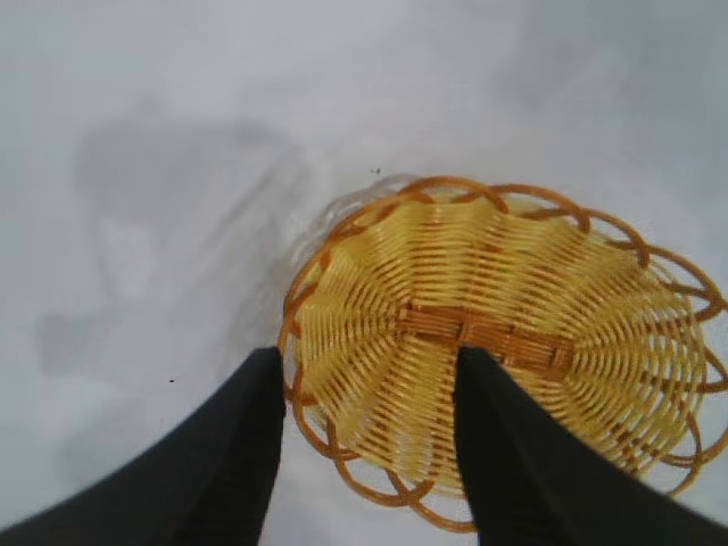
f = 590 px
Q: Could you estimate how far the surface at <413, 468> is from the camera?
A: 22.2 cm
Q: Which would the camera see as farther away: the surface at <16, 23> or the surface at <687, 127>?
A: the surface at <687, 127>
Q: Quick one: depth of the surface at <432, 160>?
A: 25.1 cm
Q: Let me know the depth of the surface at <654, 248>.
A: 25.9 cm
